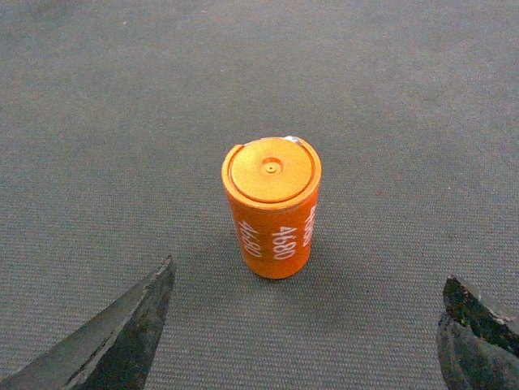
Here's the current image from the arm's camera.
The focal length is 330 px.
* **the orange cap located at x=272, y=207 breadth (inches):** 1.7
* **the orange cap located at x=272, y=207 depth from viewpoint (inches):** 5.6
